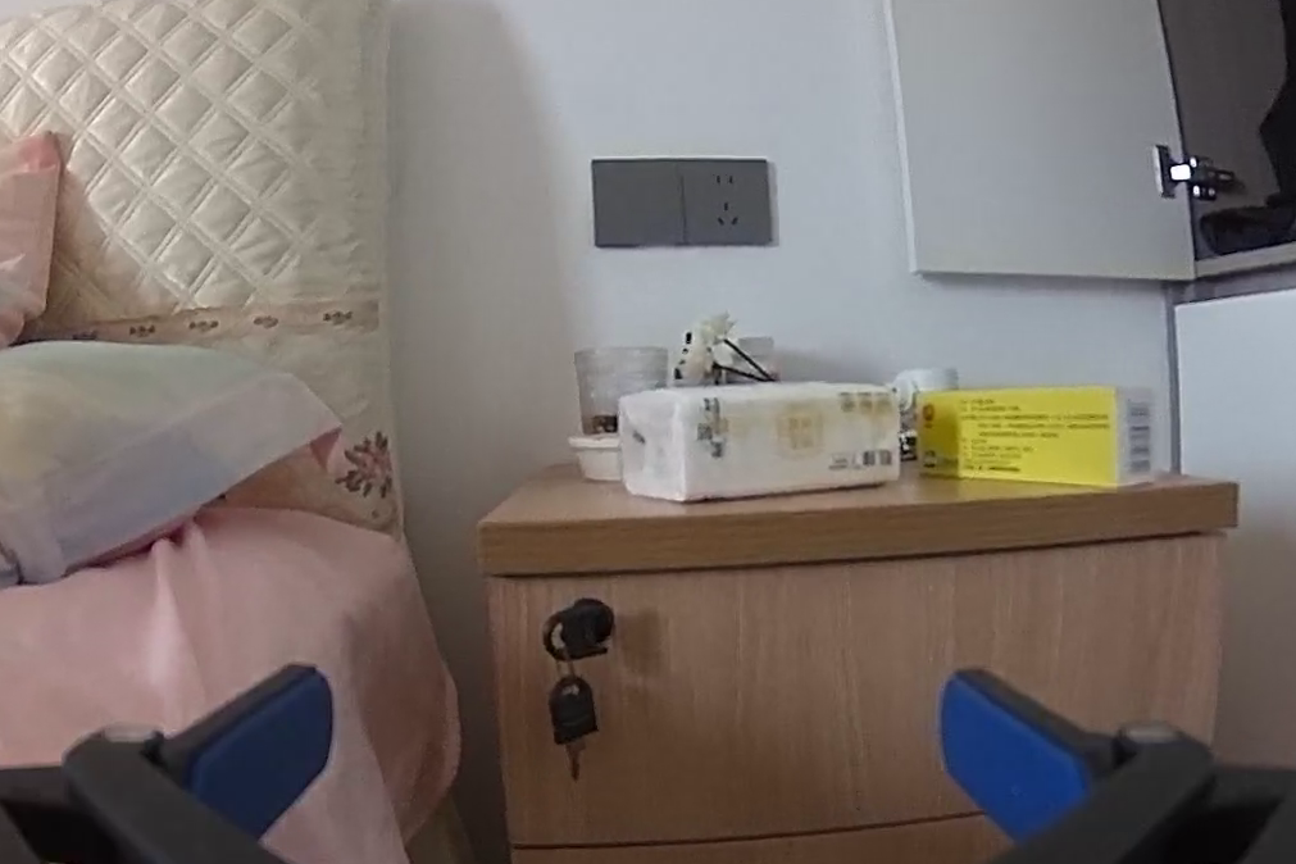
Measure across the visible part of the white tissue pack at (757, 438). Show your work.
Actual size ~ 15.6 cm
Edges: (621, 448), (897, 429)
Apparent size = sqrt((897 - 621)**2 + (448 - 429)**2) = 277 px
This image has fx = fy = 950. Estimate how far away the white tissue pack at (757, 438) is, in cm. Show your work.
Distance = focal length * actual size / apparent size = 950 * 15.6 / 277 = 53.5 cm
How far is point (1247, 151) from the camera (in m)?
0.934
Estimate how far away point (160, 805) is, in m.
0.076
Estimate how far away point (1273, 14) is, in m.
0.923
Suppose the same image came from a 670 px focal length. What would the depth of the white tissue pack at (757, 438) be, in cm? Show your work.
Distance = focal length * actual size / apparent size = 670 * 15.6 / 277 = 37.7 cm
